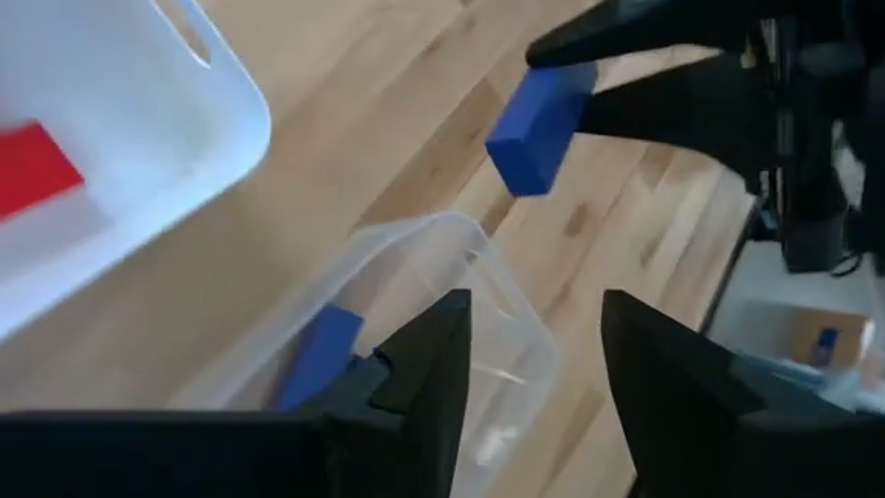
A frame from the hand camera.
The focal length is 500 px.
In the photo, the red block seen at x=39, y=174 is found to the left of the gripper.
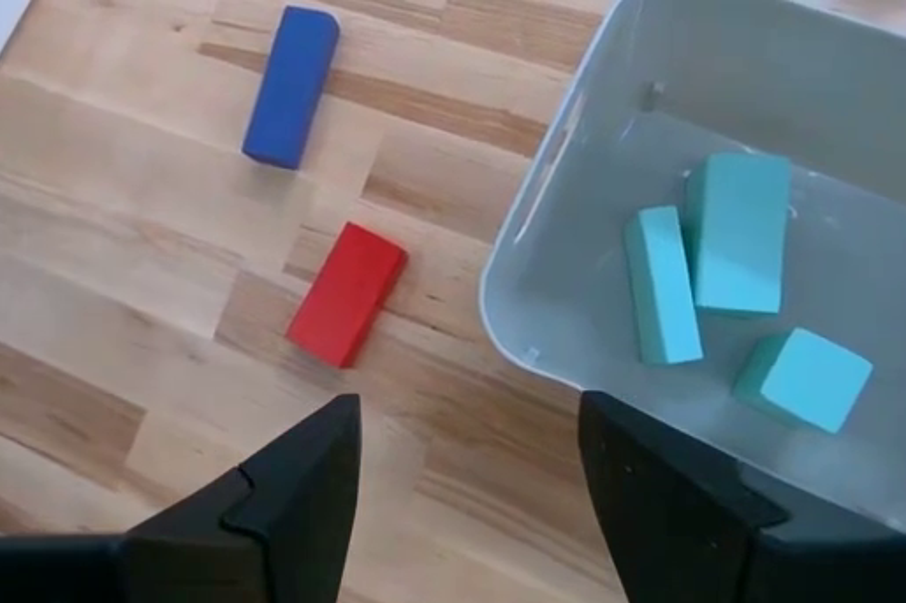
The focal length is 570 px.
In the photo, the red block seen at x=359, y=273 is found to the left of the gripper.
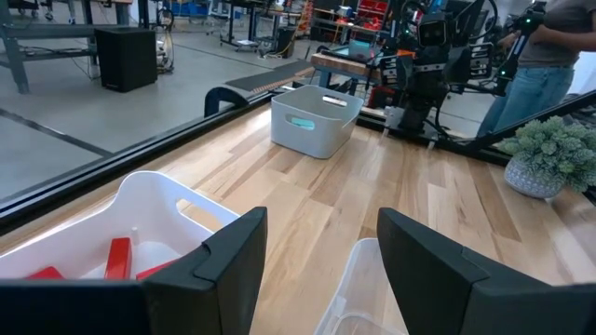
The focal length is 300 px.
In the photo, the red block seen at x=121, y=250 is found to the left of the gripper.
